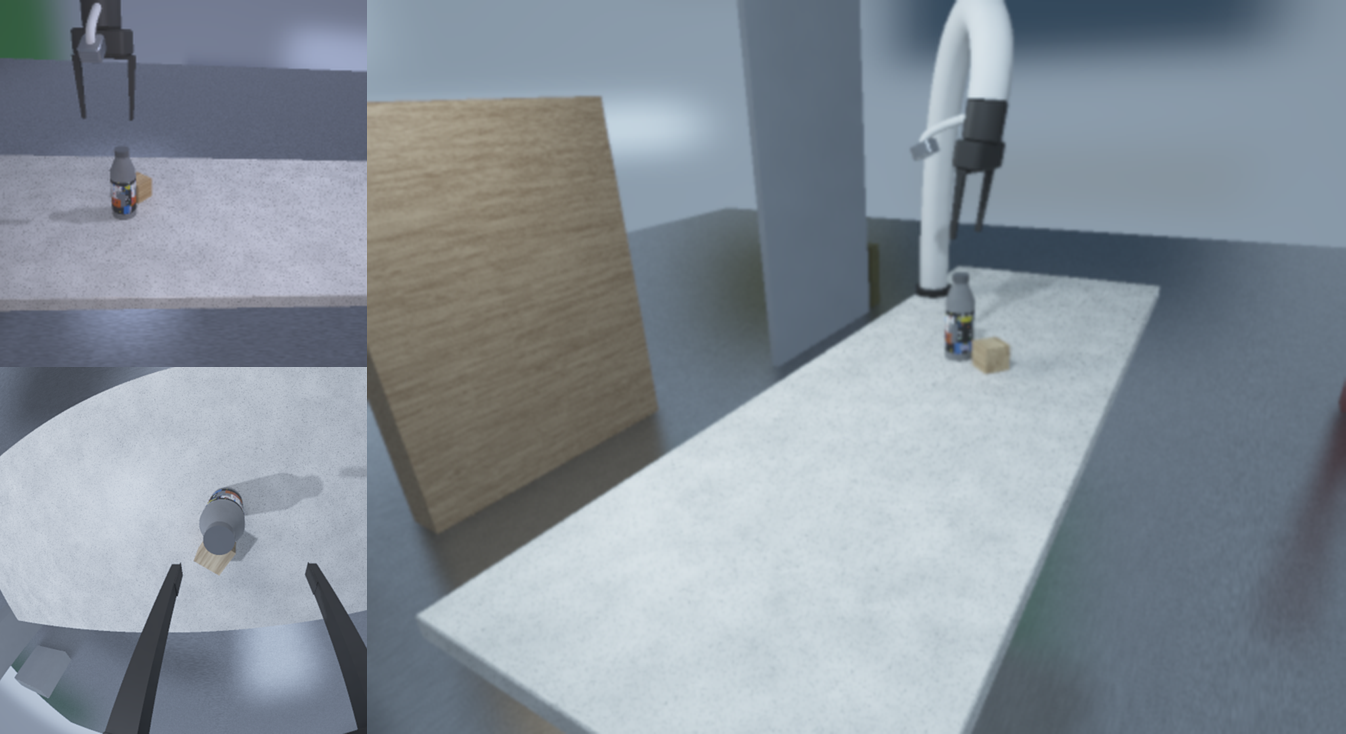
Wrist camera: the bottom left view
Relative to the camera, is the bottle located at (221, 516) nearer than the cube located at (212, 560)?
Yes
The cube located at (212, 560) is how far from the bottle located at (221, 516)? Round it.
Approx. 13 cm
Judging by depth only, is the point at (292, 655) nearer to the viewer than the point at (288, 434)?
No
Which object has the greater depth, the point at (167, 455) or the point at (174, 649)?
The point at (174, 649)
